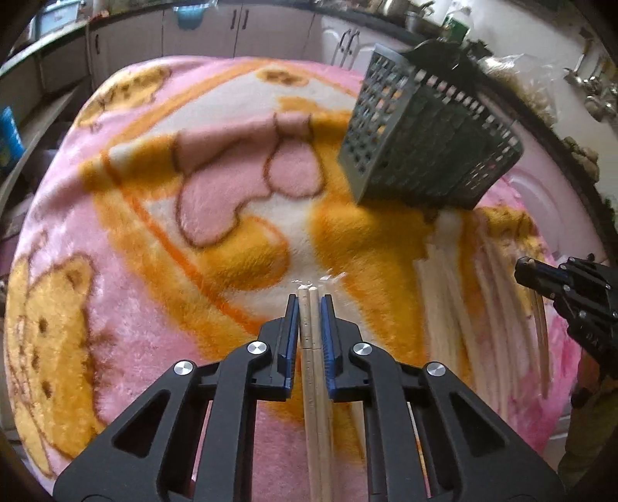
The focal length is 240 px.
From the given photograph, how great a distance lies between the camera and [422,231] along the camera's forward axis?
19.7 centimetres

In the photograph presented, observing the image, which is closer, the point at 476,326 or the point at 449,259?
the point at 476,326

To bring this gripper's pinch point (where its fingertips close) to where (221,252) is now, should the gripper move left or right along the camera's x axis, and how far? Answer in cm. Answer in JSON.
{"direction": "left", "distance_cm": 5.6}

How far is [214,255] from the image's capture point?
0.144 m

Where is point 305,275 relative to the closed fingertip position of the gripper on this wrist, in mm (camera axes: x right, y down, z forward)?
(-2, -16, 22)

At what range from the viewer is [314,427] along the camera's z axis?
0.093 meters

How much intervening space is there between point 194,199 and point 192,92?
0.696 ft

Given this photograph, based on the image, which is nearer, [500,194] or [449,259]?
[449,259]

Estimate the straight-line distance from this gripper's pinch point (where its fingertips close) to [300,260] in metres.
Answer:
0.037

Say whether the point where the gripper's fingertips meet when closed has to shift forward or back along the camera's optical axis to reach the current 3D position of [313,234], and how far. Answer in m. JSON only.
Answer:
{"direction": "forward", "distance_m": 0.039}

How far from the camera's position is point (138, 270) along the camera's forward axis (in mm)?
125

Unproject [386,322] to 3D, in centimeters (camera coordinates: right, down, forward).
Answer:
(5.2, 5.1, 14.8)

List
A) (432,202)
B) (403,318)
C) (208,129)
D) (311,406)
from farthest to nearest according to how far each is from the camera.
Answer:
(432,202) > (208,129) > (403,318) > (311,406)

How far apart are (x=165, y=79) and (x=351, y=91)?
32.8 centimetres

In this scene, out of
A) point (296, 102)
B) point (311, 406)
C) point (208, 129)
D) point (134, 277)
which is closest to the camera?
point (311, 406)

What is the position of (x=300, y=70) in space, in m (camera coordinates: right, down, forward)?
(-0.017, -0.346, 0.374)

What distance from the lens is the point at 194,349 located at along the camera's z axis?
0.368ft

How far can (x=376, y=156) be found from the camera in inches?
6.46

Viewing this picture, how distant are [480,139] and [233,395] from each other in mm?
237

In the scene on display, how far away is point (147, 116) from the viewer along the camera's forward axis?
206 mm

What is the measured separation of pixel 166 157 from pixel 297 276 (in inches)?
5.96

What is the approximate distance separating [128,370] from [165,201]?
12.2 cm

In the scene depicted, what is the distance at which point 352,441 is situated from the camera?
10.2cm

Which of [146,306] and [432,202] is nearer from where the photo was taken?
[146,306]

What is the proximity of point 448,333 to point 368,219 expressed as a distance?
0.113m

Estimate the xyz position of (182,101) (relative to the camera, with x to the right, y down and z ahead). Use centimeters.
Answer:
(-16.3, -18.8, 23.5)

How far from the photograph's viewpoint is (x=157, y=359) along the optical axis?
0.102 m
